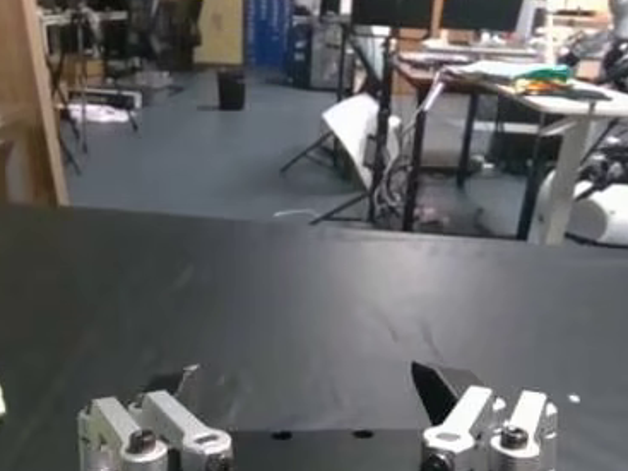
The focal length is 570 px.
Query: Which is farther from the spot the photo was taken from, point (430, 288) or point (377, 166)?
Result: Of point (430, 288) and point (377, 166), the more distant from the viewpoint is point (377, 166).
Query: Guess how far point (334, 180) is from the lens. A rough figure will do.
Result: From the viewpoint of this photo, point (334, 180) is 341 cm away.
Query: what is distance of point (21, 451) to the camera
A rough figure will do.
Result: Point (21, 451) is at a depth of 31 cm.
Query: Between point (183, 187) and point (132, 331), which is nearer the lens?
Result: From the camera's viewpoint, the closer of point (132, 331) and point (183, 187) is point (132, 331).
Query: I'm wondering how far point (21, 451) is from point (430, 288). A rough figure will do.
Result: Point (430, 288) and point (21, 451) sit about 35 cm from each other.
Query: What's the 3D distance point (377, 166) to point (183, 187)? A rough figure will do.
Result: From point (377, 166) to point (183, 187) it is 130 cm.
